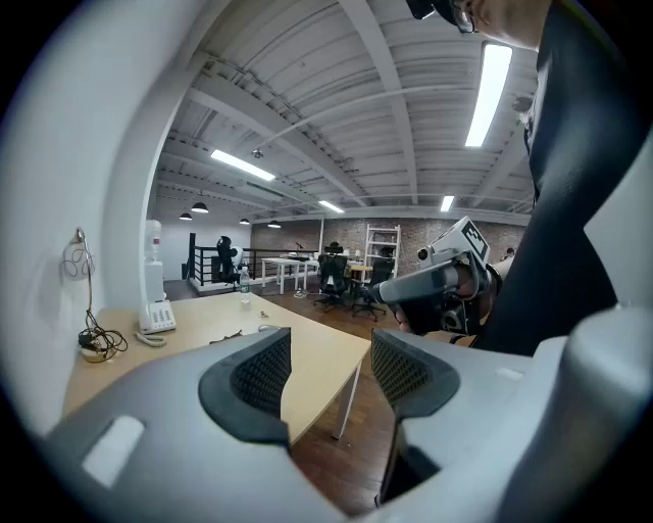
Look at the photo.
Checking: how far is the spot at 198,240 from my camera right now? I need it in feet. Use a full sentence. The spot at 198,240 has a depth from the camera of 14.4 ft.
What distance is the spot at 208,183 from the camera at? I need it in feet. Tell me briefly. The depth at the spot at 208,183 is 12.4 ft.
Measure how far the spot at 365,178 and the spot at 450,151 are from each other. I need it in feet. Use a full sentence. From the spot at 365,178 to the spot at 450,151 it is 6.6 ft.
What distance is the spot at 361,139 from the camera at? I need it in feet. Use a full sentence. From the lens, the spot at 361,139 is about 7.2 ft away.
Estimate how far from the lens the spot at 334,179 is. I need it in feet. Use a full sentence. The camera is separated from the spot at 334,179 by 10.4 ft.
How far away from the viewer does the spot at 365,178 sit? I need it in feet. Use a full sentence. The estimated depth of the spot at 365,178 from the camera is 11.7 ft.
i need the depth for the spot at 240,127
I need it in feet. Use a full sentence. The spot at 240,127 appears at a camera distance of 6.1 ft.
